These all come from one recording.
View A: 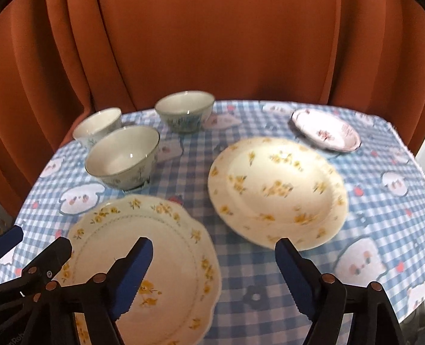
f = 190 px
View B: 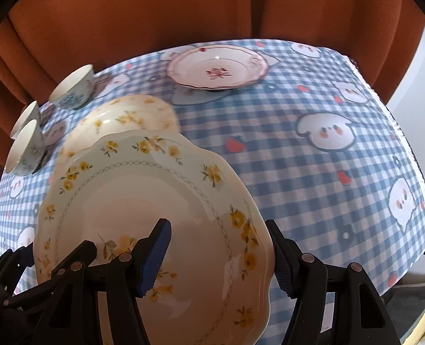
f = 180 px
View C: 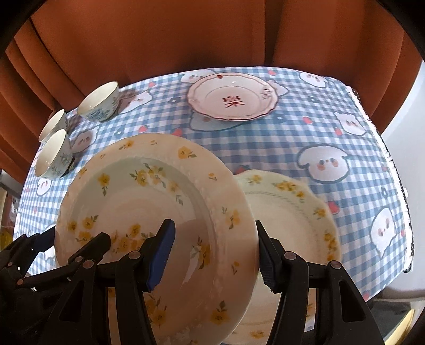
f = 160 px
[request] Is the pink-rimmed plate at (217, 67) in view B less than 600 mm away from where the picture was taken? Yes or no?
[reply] yes
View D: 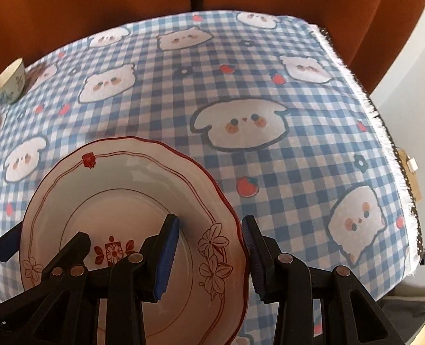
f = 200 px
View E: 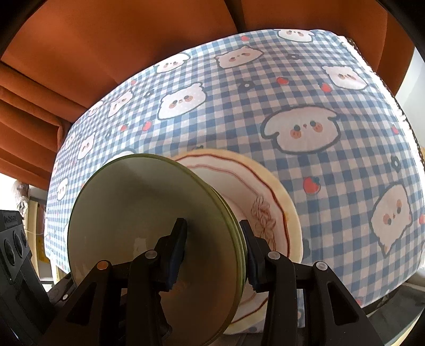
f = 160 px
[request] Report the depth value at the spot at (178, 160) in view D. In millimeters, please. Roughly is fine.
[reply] 124 mm.
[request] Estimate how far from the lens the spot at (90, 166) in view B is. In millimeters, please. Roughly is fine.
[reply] Roughly 132 mm from the viewpoint.
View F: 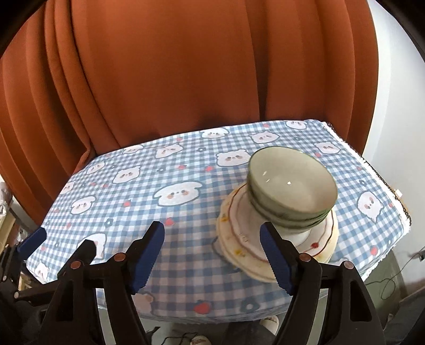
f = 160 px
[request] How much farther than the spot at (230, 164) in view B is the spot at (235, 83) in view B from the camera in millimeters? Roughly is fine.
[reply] The spot at (235, 83) in view B sits 66 mm further back.
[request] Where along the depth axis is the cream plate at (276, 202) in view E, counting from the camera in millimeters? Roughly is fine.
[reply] 131 mm, roughly.
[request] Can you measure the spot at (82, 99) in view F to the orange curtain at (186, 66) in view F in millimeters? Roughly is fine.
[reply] Roughly 427 mm.
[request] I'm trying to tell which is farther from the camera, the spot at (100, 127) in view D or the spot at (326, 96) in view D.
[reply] The spot at (326, 96) in view D is the more distant one.
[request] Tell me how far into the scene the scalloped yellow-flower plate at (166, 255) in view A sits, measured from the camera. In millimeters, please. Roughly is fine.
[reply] That's 197 mm.
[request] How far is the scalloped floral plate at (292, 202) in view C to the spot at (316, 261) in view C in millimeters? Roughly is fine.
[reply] approx 86 mm
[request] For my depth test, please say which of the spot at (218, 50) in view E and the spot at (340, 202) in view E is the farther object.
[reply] The spot at (218, 50) in view E is farther.
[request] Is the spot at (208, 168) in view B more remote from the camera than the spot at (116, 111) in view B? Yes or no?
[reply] no
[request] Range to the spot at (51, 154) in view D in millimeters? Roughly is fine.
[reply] Roughly 210 mm.
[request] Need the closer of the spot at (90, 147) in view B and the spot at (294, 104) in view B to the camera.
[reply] It's the spot at (90, 147) in view B.
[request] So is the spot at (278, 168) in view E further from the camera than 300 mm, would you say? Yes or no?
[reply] no
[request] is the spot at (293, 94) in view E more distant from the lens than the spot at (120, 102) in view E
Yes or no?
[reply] no
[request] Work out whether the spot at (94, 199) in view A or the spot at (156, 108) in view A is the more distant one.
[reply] The spot at (156, 108) in view A lies farther out.
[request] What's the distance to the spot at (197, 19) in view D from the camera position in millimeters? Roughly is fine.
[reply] It's 331 mm away.
